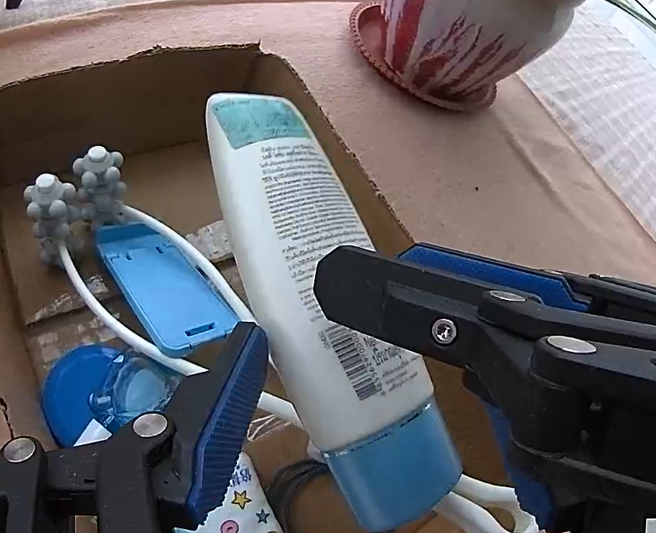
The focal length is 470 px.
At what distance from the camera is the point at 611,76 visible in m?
0.615

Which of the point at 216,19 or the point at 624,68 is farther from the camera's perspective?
the point at 624,68

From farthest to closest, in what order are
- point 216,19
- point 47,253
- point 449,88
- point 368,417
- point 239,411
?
point 449,88 → point 216,19 → point 47,253 → point 368,417 → point 239,411

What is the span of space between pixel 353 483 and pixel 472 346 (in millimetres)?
62

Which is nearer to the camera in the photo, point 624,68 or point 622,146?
point 622,146

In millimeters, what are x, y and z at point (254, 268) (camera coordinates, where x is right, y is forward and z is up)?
(-19, 120, -1)

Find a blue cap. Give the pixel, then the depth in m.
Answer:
[392,475], 0.118 m

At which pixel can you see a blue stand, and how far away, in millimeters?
(157,284), 193 millimeters

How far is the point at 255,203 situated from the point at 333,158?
4.25 inches

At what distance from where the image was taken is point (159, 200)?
0.772 feet

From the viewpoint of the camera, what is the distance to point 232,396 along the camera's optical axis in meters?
0.094

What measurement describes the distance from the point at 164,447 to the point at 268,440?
0.422 feet

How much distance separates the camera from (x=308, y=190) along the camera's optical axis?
0.129m

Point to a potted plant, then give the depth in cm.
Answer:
(461,24), 28.3 cm

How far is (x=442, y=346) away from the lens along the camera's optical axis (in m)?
0.086

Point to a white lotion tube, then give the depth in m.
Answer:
(294, 238), 0.121 m

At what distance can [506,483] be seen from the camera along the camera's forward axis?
0.192 meters

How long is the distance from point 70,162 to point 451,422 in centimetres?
23.1

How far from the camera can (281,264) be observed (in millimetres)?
119

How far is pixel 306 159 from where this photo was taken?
0.133 metres

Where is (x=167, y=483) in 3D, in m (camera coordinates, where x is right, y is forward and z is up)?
(-0.027, 0.070, -0.037)
